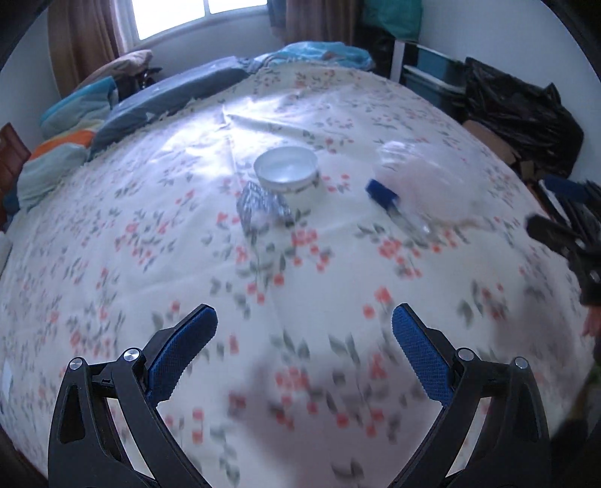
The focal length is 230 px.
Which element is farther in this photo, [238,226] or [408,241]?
[238,226]

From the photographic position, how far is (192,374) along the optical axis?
170 mm

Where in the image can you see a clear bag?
[425,184]

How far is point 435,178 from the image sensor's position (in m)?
0.207

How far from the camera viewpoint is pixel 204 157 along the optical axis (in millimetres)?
369

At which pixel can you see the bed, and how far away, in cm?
(113, 233), 28.7 cm

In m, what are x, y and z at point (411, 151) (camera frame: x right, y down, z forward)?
(0.124, -0.102, 0.218)

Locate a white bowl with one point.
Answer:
(287,175)

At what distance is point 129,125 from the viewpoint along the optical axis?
533mm

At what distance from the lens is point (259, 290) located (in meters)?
0.217

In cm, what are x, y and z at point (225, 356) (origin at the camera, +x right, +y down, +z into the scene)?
(-6.4, 9.9, 18.1)

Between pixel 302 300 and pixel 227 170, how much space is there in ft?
0.774

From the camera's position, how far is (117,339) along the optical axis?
18.7 centimetres

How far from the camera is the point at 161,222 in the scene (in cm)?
28.6

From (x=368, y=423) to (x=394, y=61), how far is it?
1.766 metres

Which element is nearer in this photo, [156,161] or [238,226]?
[238,226]

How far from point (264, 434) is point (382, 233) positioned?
0.750 ft

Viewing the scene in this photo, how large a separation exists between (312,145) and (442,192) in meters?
0.221

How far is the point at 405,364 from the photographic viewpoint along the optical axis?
0.162 meters

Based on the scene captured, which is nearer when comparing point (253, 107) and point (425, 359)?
point (425, 359)

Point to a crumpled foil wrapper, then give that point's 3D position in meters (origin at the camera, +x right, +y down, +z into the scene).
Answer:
(259, 205), at (-0.048, -0.049, 0.281)
